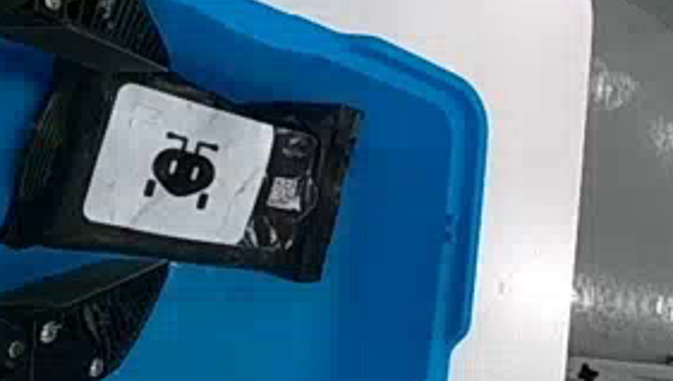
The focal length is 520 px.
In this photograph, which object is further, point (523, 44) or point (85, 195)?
point (523, 44)

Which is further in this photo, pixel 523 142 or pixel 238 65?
pixel 523 142

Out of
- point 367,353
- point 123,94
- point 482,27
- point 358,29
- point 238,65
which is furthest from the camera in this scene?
point 482,27

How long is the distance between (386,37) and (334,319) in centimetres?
17.3

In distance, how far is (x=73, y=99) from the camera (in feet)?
0.641

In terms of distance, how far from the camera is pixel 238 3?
198mm

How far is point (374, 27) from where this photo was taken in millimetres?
316

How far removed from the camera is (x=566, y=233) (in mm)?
401

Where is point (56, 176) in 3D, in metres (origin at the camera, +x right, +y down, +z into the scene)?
(-0.105, -0.006, 0.195)

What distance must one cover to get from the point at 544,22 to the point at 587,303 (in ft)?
5.031

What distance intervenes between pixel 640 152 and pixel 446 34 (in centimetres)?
188.2

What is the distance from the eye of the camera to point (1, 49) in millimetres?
205

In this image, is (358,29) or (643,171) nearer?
(358,29)

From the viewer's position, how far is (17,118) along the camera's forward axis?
0.207m

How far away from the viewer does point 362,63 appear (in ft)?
0.725

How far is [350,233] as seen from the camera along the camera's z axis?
290mm

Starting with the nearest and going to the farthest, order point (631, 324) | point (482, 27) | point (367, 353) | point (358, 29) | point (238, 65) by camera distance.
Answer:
point (238, 65) < point (367, 353) < point (358, 29) < point (482, 27) < point (631, 324)

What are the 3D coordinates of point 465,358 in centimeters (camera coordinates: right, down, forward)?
(8.4, 10.9, 34.2)

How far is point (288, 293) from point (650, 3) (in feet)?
7.465

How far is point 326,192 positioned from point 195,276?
74 mm

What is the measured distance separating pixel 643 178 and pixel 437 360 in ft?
6.521

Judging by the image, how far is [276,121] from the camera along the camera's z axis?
239 mm

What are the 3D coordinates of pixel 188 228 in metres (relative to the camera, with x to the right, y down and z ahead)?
(-0.062, 0.016, 0.220)
